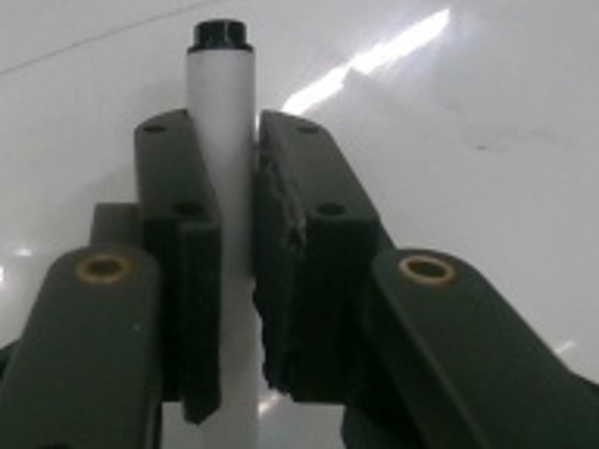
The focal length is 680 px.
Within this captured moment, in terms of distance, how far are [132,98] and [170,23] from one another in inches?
0.60

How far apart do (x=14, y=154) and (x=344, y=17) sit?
0.07 meters

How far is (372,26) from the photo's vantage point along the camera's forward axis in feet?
0.43

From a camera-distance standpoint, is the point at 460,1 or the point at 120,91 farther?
the point at 460,1

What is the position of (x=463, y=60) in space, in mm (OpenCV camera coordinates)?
(30, -31, 135)

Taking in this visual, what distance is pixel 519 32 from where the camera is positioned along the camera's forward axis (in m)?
0.14

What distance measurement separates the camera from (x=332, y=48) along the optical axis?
127 mm

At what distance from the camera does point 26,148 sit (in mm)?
109

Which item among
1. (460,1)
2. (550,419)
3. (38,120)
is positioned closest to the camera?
(550,419)

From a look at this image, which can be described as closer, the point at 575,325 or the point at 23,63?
the point at 23,63

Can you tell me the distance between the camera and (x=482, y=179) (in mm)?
134

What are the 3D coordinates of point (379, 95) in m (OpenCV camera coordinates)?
(0.014, -0.024, 0.129)

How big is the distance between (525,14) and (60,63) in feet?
0.29

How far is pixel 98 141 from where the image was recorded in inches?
4.45

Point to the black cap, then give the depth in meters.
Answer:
(223, 35), 0.104 meters

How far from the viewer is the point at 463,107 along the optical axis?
0.439 ft

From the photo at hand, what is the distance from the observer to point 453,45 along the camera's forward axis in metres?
0.14
